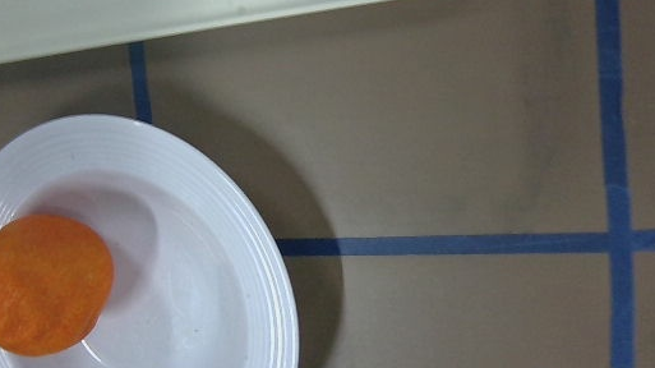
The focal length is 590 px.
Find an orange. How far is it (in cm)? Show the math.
Location: (41, 283)
Edges: (9, 351), (71, 219)
Apparent size = sqrt((71 - 9)^2 + (351 - 219)^2) = 146 px
True size: about 7.5 cm
Depth = focal length * true size / apparent size = 590 * 7.5 / 146 = 30.3 cm
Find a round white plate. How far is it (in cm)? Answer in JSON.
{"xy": [199, 317], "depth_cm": 34.6}
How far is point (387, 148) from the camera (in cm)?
30.6
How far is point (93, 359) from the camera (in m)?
0.371
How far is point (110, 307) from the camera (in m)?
0.364
